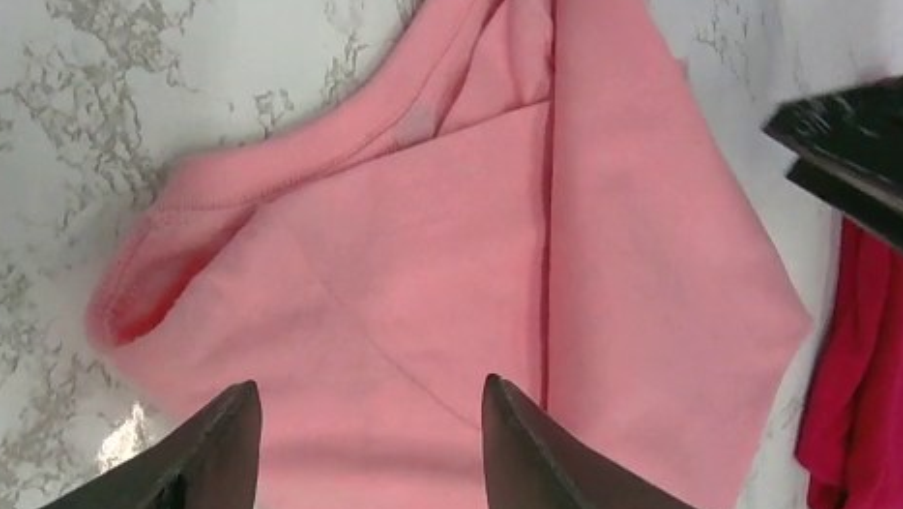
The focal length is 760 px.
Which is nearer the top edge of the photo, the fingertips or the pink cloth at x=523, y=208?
the pink cloth at x=523, y=208
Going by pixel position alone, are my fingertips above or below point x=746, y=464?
above
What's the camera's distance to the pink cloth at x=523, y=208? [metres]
0.266
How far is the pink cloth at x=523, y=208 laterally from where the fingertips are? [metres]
0.053 right
